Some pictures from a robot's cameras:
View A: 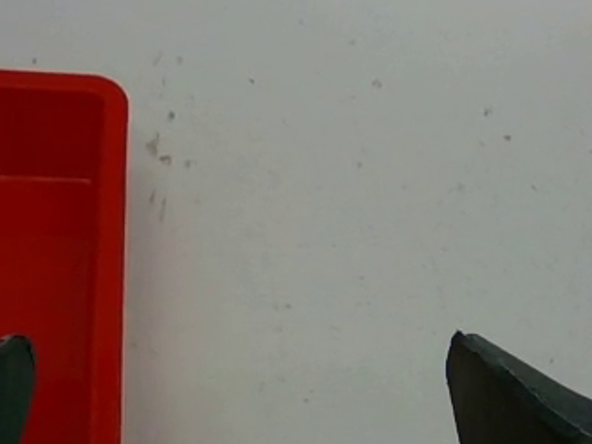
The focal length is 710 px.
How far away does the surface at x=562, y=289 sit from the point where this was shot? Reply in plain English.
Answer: 47.2 cm or so.
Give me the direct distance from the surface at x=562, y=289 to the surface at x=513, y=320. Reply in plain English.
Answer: They're about 4.8 cm apart.
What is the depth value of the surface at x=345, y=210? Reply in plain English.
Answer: I'd estimate 47.3 cm.
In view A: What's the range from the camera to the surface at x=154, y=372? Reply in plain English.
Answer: About 38.4 cm from the camera.
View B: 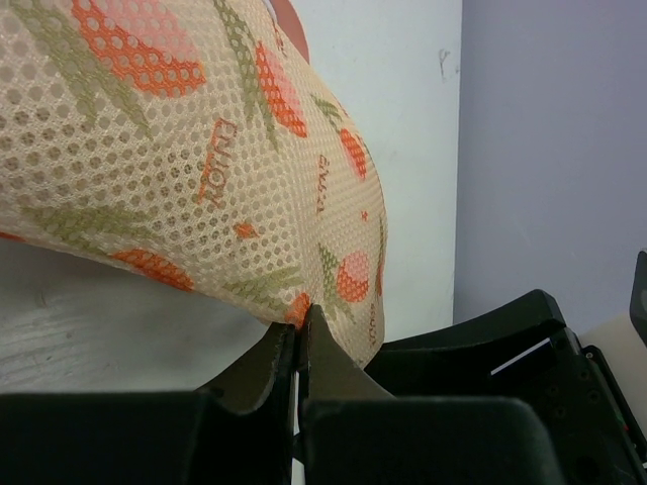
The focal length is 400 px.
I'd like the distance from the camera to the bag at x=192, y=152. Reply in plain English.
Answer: Looks like 10.2 cm.
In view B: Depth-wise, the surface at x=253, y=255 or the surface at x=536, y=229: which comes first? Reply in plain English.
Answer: Should be the surface at x=253, y=255.
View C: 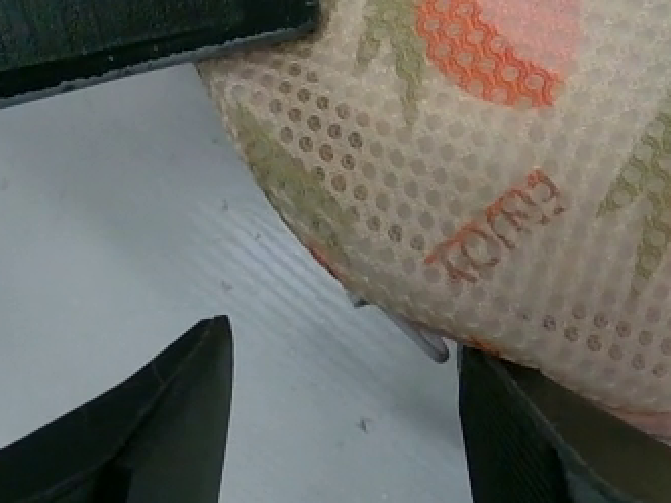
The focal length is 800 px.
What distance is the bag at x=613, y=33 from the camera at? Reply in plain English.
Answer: It's roughly 11.1 cm from the lens.
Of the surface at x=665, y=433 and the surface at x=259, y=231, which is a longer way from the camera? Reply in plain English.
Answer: The more distant is the surface at x=259, y=231.
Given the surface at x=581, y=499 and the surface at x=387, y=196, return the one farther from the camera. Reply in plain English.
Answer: Farther: the surface at x=387, y=196
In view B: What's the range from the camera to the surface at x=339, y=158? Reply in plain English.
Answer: Estimated at 15.5 cm.
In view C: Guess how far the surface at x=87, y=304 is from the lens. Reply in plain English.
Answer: The depth is 25.7 cm.
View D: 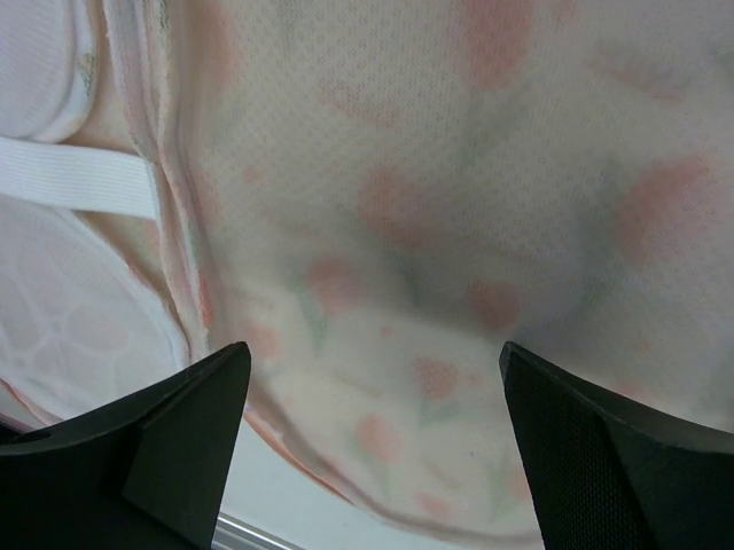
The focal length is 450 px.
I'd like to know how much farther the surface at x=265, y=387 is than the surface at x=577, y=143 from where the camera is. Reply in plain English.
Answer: 10.2 cm more distance.
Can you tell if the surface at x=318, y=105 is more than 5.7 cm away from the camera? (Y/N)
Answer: Y
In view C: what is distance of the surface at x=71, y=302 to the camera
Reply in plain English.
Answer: I'd estimate 26.0 cm.
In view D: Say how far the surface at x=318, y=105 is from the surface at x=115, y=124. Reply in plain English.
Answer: Straight line: 8.4 cm.
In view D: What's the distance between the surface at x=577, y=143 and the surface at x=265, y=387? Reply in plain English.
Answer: Approximately 16.7 cm.
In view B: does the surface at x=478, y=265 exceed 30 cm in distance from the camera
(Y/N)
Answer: Y
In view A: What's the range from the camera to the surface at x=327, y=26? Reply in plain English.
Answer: Estimated at 57.2 cm.
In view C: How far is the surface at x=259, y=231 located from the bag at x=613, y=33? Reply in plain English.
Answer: approx 14.0 cm
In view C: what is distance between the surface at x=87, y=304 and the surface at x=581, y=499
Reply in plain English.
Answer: Best guess: 21.2 cm.
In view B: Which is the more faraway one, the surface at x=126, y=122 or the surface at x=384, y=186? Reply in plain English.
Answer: The farther one is the surface at x=384, y=186.
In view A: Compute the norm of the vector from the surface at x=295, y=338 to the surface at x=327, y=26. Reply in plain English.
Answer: Around 27.8 cm, point to point.
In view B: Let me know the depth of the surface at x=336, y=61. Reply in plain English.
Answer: Somewhere near 31.8 cm.
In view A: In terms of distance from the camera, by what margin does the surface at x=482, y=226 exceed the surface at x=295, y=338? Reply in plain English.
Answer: The gap is 7.5 cm.
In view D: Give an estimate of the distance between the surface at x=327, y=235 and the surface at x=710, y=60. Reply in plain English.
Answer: Roughly 10.8 cm in a straight line.
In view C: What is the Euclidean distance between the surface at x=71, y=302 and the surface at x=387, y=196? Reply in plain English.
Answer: Just about 16.7 cm.
